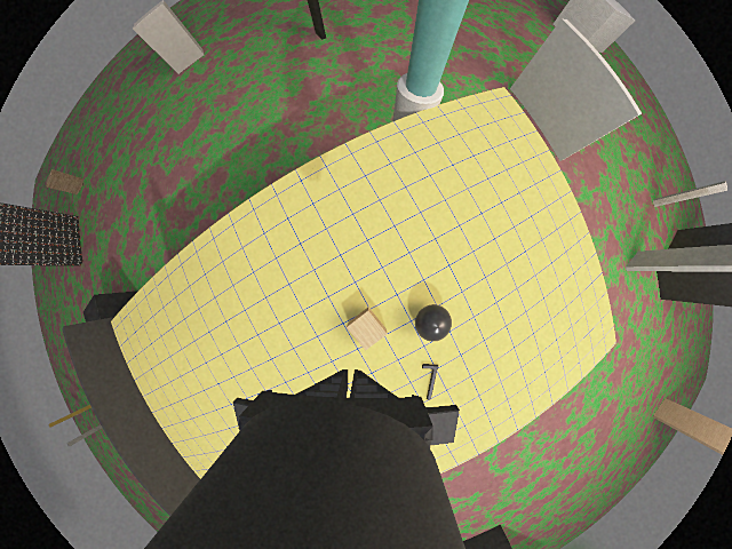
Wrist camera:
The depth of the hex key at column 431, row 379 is 0.385 metres.
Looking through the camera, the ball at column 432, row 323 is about 0.336 metres away.
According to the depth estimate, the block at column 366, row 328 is 0.357 metres from the camera.
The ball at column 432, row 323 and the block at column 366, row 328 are 0.096 metres apart.
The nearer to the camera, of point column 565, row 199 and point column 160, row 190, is point column 565, row 199.
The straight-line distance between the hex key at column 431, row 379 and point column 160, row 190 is 1.689 metres.
